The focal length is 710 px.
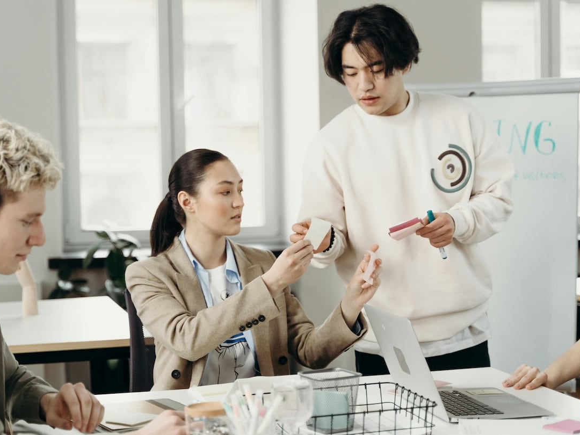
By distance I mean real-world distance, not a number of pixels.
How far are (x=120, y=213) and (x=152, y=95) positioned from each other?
0.76 meters

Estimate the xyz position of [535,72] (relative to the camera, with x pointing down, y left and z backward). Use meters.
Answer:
(-1.00, -1.68, -4.92)

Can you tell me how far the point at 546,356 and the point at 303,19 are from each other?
2.26 m

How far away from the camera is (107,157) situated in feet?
14.3

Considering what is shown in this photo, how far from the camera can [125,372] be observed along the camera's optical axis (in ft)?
12.3

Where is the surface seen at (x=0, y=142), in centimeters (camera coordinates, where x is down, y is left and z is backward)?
(-14, 53, -129)

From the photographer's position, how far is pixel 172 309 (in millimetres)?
1960

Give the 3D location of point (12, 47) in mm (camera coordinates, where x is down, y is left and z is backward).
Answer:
(-944, 1540, -3934)

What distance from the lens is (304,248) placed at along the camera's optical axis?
1.93 m

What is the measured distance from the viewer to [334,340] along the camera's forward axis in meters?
1.96

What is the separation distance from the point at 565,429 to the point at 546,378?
39 centimetres

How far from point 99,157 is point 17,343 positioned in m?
2.05

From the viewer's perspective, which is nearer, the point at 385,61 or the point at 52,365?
the point at 385,61

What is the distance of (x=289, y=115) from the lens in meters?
4.42

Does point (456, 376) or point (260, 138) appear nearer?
point (456, 376)

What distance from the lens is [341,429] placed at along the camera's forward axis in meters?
1.41

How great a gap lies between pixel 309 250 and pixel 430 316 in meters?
0.42

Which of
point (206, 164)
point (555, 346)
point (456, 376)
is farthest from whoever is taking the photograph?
point (555, 346)

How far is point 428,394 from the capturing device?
1.49 meters

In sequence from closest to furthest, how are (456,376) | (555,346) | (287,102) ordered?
(456,376)
(555,346)
(287,102)

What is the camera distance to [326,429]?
1.40 meters

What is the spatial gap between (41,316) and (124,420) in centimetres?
169

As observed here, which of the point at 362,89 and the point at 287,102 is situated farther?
the point at 287,102
